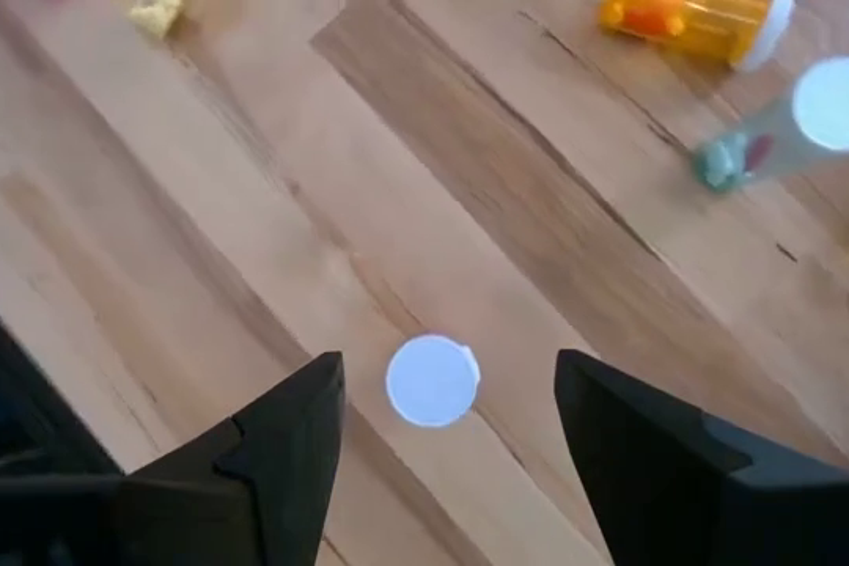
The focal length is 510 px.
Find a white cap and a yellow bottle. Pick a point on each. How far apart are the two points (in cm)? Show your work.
White cap: at (433, 376), depth ≈ 14.5 cm
Yellow bottle: at (730, 30), depth ≈ 19.0 cm
Difference in the image plane ≈ 16.7 cm
Depth difference = 19.0 - 14.5 = 4.5 cm
Distance = √(difference in the image plane² + depth difference²) = √(16.7² + 4.5²) = 17.3 cm
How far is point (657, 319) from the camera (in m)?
0.20
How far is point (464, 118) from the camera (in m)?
0.21
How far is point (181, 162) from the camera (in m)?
0.22
